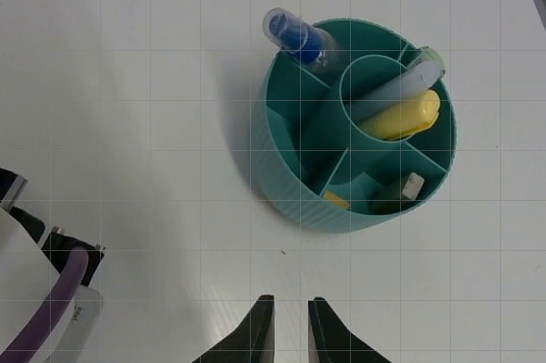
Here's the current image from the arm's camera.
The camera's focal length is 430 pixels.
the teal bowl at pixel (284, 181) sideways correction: Left: 5 millimeters
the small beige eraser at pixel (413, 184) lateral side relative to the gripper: Right
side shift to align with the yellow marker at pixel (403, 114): Right: 71 millimeters
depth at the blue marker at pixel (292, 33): 252 millimeters
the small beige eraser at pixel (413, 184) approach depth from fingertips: 160 millimeters
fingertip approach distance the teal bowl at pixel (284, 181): 142 millimeters
